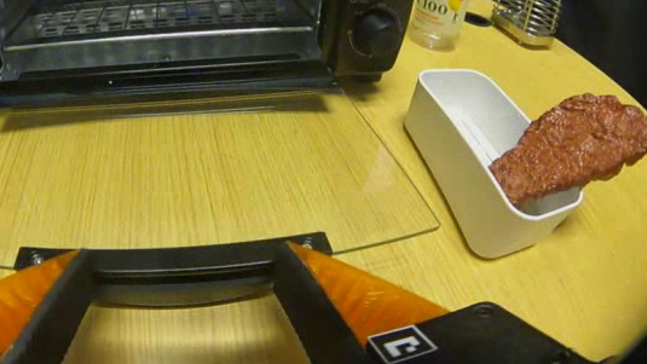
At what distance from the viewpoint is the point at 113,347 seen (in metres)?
0.141

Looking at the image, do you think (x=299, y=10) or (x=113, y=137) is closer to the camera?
(x=113, y=137)

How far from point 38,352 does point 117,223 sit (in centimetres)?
12.1

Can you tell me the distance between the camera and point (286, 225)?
0.212 m

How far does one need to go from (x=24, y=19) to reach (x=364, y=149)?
0.965ft

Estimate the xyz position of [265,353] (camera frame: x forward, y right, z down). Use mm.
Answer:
(159, -18, 89)

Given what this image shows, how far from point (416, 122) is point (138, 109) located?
7.94 inches

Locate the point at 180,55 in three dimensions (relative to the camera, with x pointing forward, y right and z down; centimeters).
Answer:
(23.9, -9.7, -9.9)

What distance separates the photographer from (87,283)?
12.8cm

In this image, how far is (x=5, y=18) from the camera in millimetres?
187

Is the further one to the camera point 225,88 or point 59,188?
point 225,88

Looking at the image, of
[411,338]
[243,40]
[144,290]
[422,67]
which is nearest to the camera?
[411,338]

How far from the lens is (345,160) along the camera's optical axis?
0.255 meters

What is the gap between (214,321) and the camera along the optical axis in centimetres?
16.4

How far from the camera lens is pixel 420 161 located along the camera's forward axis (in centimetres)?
26.7

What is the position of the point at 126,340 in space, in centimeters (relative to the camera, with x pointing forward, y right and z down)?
(14.5, -7.7, 8.6)

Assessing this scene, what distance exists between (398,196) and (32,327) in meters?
0.205

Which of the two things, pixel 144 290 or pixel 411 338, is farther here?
pixel 144 290

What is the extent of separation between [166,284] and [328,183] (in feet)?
0.397

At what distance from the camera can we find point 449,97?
28.9 cm

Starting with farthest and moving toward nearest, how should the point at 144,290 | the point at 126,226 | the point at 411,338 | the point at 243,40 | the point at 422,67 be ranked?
the point at 422,67
the point at 243,40
the point at 126,226
the point at 144,290
the point at 411,338

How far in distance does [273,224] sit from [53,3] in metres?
0.318

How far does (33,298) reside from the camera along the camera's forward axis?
0.093 meters
